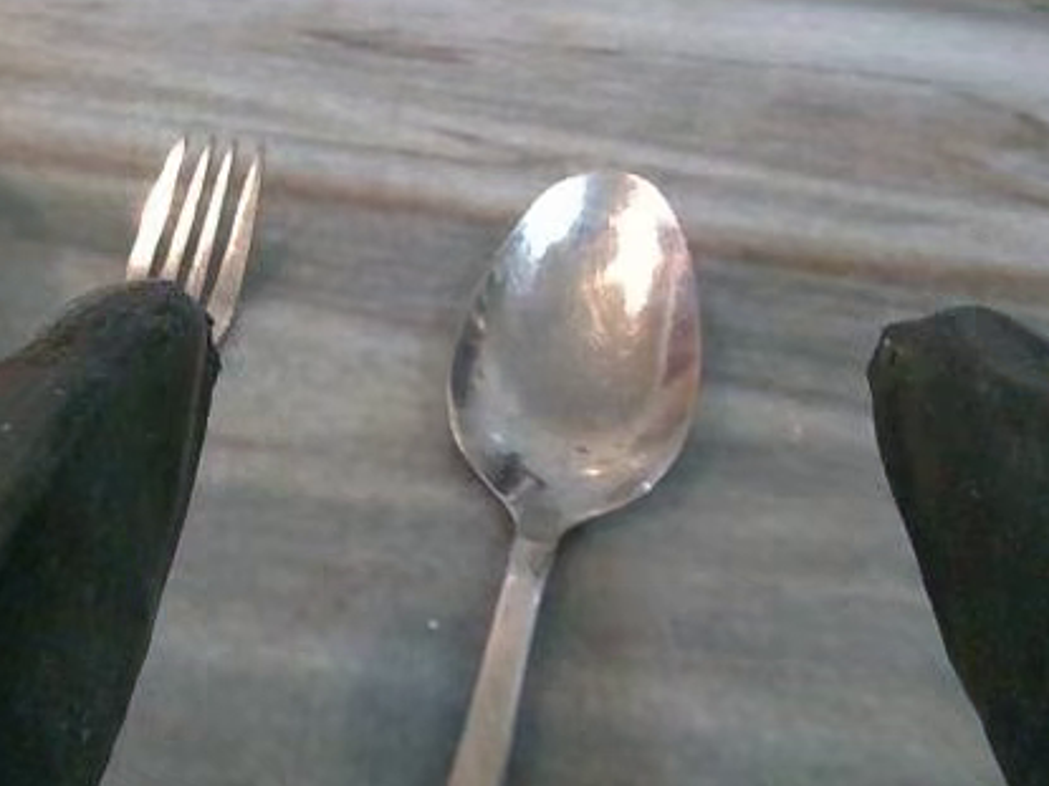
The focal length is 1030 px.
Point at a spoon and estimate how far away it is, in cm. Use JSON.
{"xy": [577, 370], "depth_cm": 16.4}
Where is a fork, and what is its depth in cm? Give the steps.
Pixel: (188, 251)
Edges: (141, 220), (249, 247)
Span in pixels = sqrt((249 - 141)**2 + (247 - 220)**2) = 111 px
Physical span ~ 2.2 cm
Depth = focal length * physical span / span in pixels = 1030 * 2.2 / 111 = 20.4 cm
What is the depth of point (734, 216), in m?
0.210
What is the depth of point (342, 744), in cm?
12.4
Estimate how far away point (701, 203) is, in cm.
21.3
